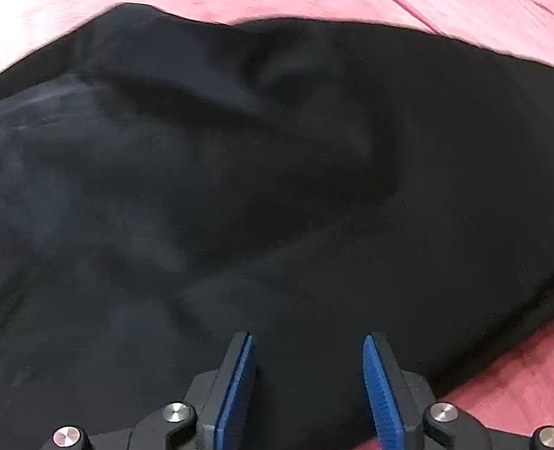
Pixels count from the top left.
Between pixel (515, 269) and pixel (35, 276), the greater distance from the camera belongs to pixel (515, 269).
Pixel (288, 420) appears at a camera distance of 12.2 cm.
Pixel (175, 272) is at a depth of 14.5 cm.
In camera coordinates, pixel (65, 347) has a depth of 12.3 cm.
Depth comparison of pixel (310, 109) and pixel (438, 17): the farther is pixel (438, 17).
Pixel (35, 276) and pixel (288, 420) sit about 12.0 cm from each other.
The vector from pixel (65, 347) to pixel (438, 17) has a length of 40.4 cm.
